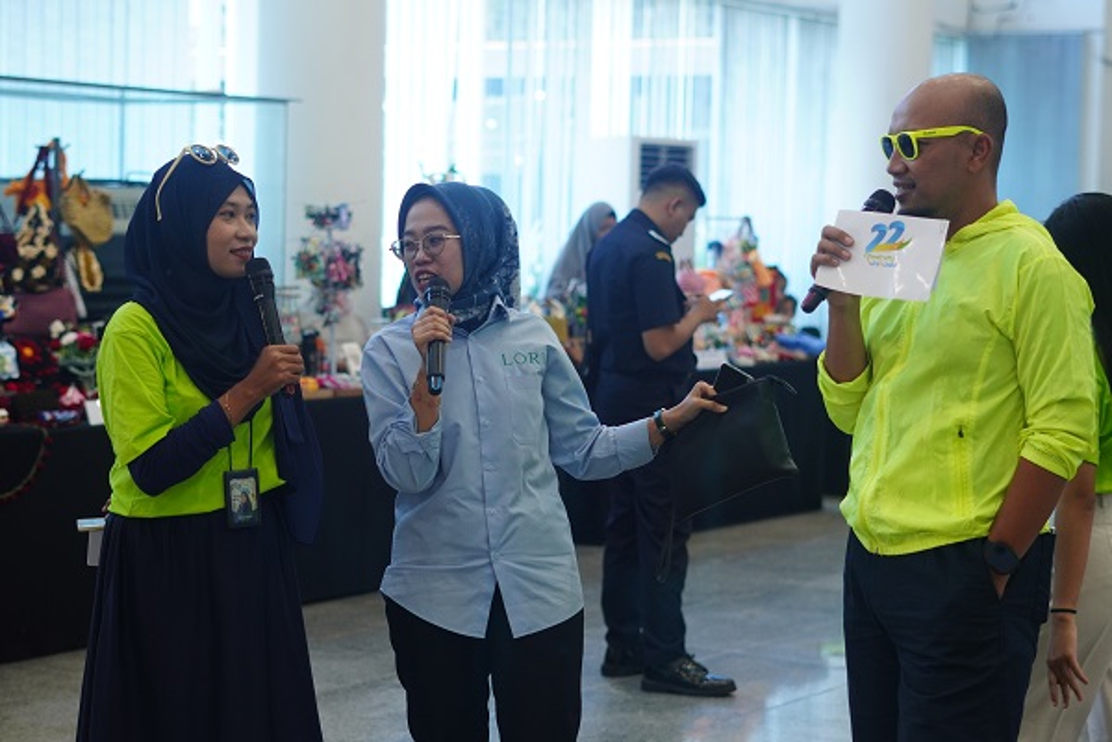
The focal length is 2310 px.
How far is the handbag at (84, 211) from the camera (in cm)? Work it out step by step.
Edges: (87, 182), (87, 244)
Actual span ≈ 22.8 cm
Span in pixels = 244 − 182 = 62 px
Depth = focal length × actual span / span in pixels = 2310 × 22.8 / 62 = 849.5 cm
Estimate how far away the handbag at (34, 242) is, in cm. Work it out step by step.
Edges: (33, 204), (39, 292)
Actual span ≈ 31.6 cm
Span in pixels = √((39 − 33)² + (292 − 204)²) = 88 px
Depth = focal length × actual span / span in pixels = 2310 × 31.6 / 88 = 829.5 cm
